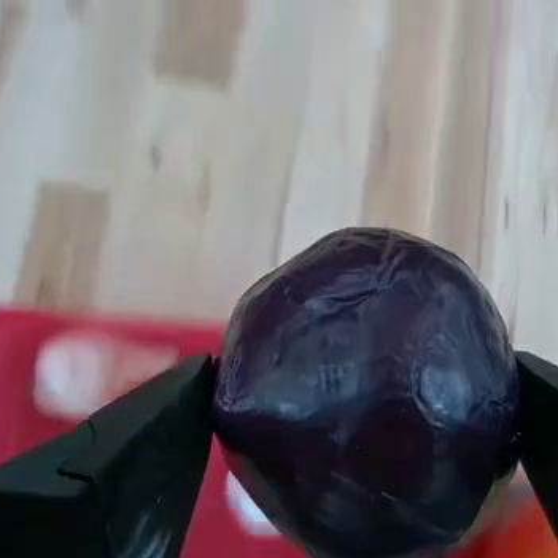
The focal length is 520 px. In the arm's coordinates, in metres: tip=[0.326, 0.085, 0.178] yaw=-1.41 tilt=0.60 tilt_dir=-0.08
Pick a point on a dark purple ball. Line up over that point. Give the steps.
Dark purple ball: at (364, 395)
Spot straight below the gripper: (361, 379)
Offset right in the image ≈ -0.006 m
Offset up in the image ≈ -0.004 m
Image right, in the arm's axes = (cos(yaw), sin(yaw)) = (cos(-1.41), sin(-1.41)) = (0.160, -0.987)
Image up, in the arm's axes = (-sin(yaw), cos(yaw)) = (0.987, 0.160)
Move = offset right × image right + offset up × image up = -0.006 × (0.160, -0.987) + (-0.004) × (0.987, 0.160) = (-0.005, 0.005) m
Target = tip + move = (0.326, 0.085) + (-0.005, 0.005) = (0.321, 0.090) m
Distance to move = √((-0.005)² + 0.005²) = 0.007 m
Already lined up (within 0.02 m)? 0.007 < 0.02, so yes
